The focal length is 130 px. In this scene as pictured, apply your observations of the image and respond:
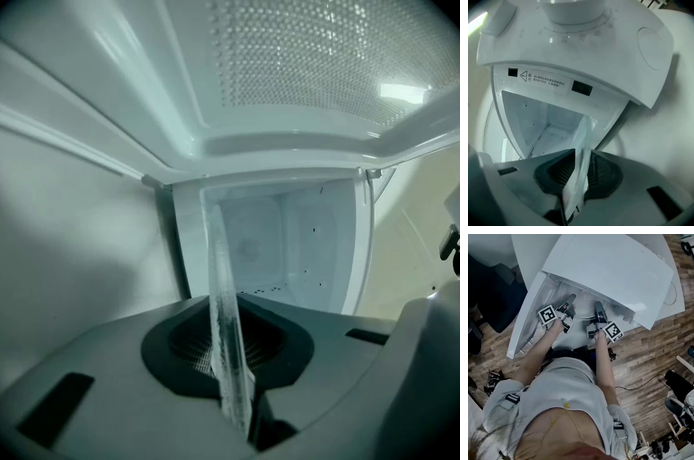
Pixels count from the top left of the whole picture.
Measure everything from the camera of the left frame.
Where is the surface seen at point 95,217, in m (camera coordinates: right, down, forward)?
(-0.083, -0.008, 0.062)

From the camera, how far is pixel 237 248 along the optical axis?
40.0cm

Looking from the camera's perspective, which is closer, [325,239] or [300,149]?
[300,149]

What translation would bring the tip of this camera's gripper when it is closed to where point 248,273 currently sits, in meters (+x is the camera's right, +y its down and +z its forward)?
(0.057, 0.083, 0.299)

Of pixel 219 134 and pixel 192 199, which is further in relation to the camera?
pixel 192 199

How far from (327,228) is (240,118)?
8.53 inches

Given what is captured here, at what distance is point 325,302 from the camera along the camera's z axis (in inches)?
8.11

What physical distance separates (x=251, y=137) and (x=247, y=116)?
0.60 inches

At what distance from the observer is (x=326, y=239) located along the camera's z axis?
0.686 ft

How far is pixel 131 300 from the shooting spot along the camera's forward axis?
0.279 ft

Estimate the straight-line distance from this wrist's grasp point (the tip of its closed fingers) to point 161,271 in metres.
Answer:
0.08

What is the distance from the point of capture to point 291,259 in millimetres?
378

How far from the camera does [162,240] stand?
14.4 centimetres

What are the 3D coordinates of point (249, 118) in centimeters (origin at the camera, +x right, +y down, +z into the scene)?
(1.2, -6.4, 6.5)

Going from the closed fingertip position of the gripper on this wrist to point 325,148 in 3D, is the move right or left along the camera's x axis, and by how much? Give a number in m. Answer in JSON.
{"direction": "right", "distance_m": 0.069}

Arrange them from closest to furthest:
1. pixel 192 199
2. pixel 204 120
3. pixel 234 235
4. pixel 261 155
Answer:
pixel 204 120 < pixel 261 155 < pixel 192 199 < pixel 234 235

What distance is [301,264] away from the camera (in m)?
0.33

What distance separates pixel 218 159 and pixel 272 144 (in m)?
0.04

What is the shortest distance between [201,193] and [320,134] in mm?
114

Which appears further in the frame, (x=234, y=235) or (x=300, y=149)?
(x=234, y=235)

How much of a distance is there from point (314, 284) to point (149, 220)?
1.045 ft

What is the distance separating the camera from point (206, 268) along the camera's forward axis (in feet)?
0.48

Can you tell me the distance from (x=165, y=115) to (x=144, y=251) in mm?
108

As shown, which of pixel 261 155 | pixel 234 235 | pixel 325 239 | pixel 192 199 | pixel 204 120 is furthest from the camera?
pixel 234 235

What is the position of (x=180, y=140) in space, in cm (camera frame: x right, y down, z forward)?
(-2.7, -4.9, 6.3)

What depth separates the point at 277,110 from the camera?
6.0 centimetres

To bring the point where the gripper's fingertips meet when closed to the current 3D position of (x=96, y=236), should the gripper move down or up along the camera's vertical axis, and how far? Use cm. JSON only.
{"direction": "up", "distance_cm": 4.7}
